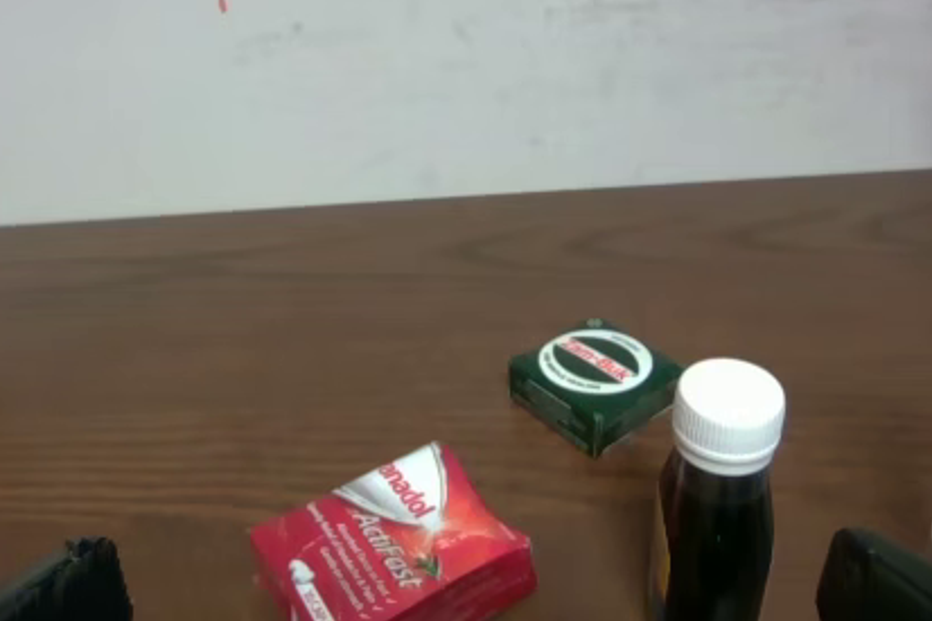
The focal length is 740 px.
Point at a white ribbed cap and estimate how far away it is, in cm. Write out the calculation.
Location: (727, 396)
Endpoints: (728, 360), (728, 475)
Size in pixels = 475 - 360 = 115 px
Actual size: about 3.4 cm
Distance from the camera = focal length * actual size / size in pixels = 740 * 3.4 / 115 = 21.9 cm
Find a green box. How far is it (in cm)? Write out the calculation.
Location: (592, 380)
Endpoints: (545, 344), (646, 419)
Size in pixels = sqrt((646 - 545)^2 + (419 - 344)^2) = 126 px
Actual size: about 6.4 cm
Distance from the camera = focal length * actual size / size in pixels = 740 * 6.4 / 126 = 37.6 cm
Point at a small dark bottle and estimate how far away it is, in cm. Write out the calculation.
Location: (711, 545)
Endpoints: (654, 514), (773, 528)
Size in pixels = sqrt((773 - 654)^2 + (528 - 514)^2) = 120 px
Actual size: about 3.5 cm
Distance from the camera = focal length * actual size / size in pixels = 740 * 3.5 / 120 = 21.6 cm
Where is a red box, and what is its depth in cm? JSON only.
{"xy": [391, 561], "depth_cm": 26.2}
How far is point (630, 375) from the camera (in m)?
0.356
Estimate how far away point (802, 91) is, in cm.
56.7
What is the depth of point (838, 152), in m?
0.591
